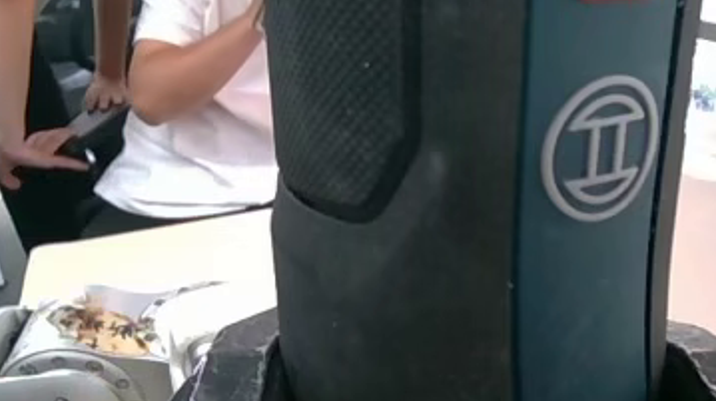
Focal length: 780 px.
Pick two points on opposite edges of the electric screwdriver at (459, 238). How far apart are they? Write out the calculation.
Physical span ≈ 3.4 cm
Endpoints: (274, 238), (671, 238)
Apparent span = 671 − 274 = 397 px
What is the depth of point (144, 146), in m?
1.318
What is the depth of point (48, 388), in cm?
27.1
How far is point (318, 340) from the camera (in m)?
0.068
